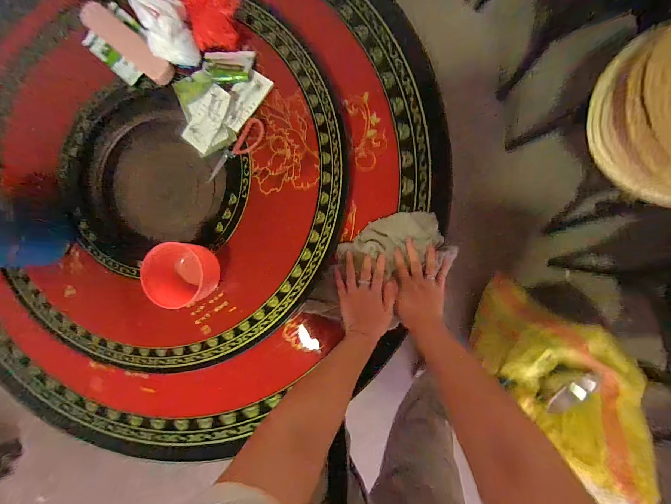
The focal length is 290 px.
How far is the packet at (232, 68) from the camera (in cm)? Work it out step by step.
Opposite edges: (202, 65), (253, 65)
Real span ~ 9.4 cm
Span in pixels = 253 - 202 = 51 px
Depth = focal length * real span / span in pixels = 290 * 9.4 / 51 = 53.5 cm
